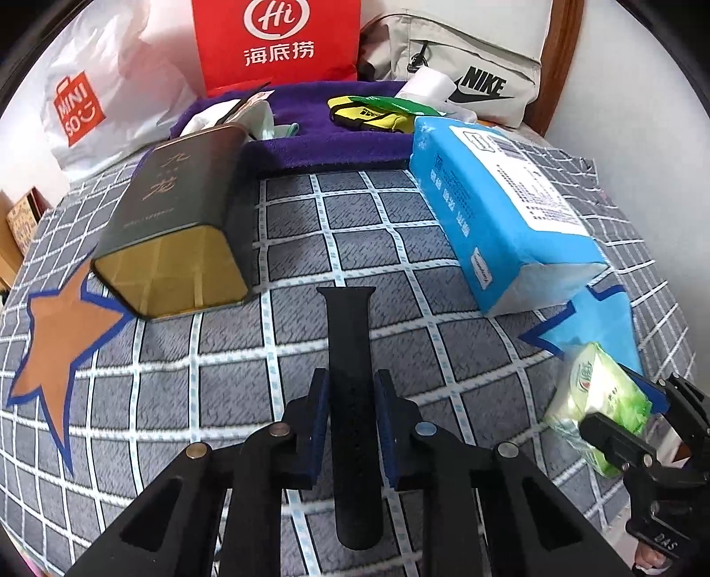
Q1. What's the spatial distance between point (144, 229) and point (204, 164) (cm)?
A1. 5.1cm

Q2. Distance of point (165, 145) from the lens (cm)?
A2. 13.6cm

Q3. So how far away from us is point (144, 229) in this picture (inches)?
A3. 3.6in

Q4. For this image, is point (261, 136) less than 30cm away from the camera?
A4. yes

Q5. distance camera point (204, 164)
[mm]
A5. 116mm

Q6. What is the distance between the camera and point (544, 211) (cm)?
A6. 12.1cm

